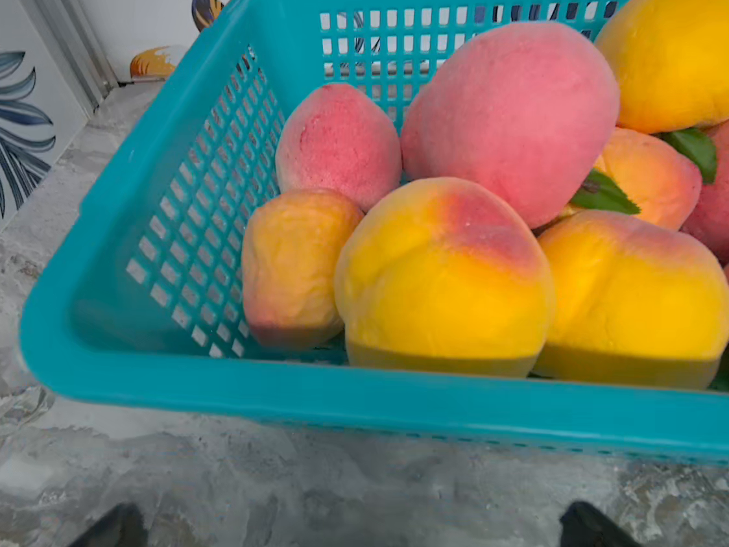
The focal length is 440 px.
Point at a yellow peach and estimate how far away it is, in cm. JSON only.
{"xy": [444, 288], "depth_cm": 12.4}
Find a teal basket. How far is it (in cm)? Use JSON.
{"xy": [133, 333], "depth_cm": 15.0}
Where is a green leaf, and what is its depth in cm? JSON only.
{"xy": [600, 196], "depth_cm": 18.1}
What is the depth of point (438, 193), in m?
0.142
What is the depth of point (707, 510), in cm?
17.3
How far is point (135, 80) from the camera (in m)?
0.472
